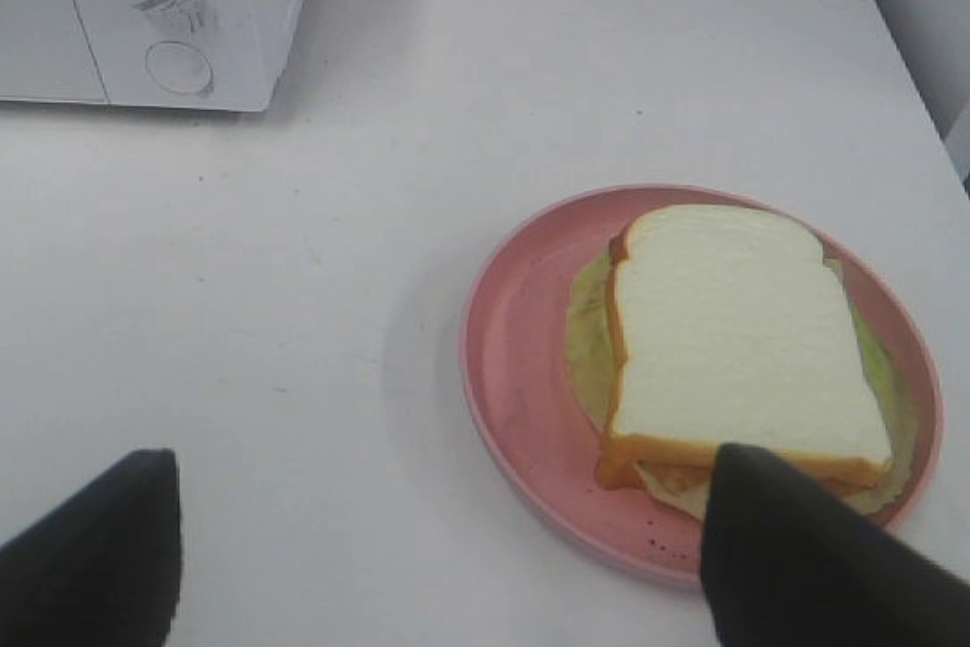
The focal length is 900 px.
My fingers vs the sandwich seen at 740,342: how far apart, left to right, in inches? Leave out the unit. Use signs: + is right.
=> 5.1
my fingertips and the round pink plate seen at 507,378, less than 20 inches apart?
=> Yes
Estimate how much forward motion is left before the fingertips draw level with the sandwich seen at 740,342. (in inches) Leave out the unit.
=> 9.5
